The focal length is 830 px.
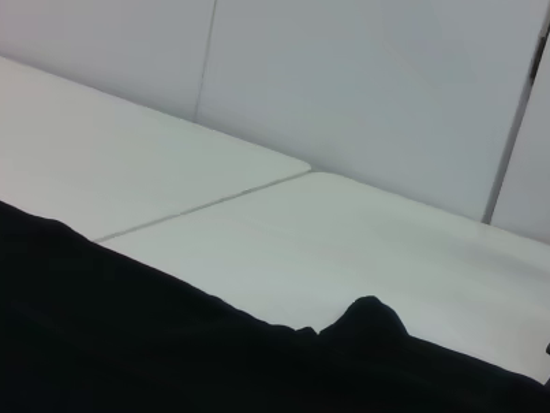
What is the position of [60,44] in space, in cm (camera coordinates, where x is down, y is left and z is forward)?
(-22.3, 29.4, 113.9)

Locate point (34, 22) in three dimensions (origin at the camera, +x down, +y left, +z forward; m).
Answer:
(-0.256, 0.334, 1.153)

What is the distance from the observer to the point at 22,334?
46.8 cm

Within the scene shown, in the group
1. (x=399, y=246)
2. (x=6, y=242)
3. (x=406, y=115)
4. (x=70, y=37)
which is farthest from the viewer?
(x=70, y=37)

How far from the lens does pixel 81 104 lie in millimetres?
1023

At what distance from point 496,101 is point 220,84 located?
0.340 m

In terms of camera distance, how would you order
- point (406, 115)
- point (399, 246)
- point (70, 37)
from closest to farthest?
point (399, 246) < point (406, 115) < point (70, 37)

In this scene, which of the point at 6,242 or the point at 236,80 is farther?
the point at 236,80

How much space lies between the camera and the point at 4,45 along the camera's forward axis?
1.188m

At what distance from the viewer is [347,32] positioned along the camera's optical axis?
93.6cm

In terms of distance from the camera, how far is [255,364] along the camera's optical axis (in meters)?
0.485

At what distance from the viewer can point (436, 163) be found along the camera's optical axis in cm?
91.5

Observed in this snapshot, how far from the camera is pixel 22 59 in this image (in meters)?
1.176

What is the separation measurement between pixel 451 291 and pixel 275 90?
40.2 centimetres

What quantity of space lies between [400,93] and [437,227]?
0.163m

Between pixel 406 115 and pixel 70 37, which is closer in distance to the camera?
pixel 406 115

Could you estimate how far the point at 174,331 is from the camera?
505mm

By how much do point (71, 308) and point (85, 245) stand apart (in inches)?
4.11

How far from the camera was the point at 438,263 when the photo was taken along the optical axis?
2.441 feet

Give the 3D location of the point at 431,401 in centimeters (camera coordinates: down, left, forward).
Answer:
(11.0, -8.8, 47.4)

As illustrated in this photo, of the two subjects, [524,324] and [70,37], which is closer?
[524,324]

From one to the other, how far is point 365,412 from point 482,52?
1.699 feet

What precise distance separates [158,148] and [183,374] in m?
0.483
